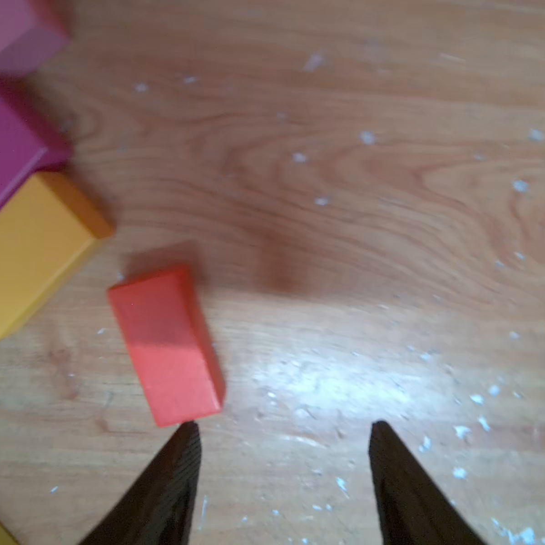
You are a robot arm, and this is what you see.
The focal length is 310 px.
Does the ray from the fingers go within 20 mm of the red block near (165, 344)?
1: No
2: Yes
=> 1
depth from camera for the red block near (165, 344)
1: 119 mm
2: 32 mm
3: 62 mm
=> 1
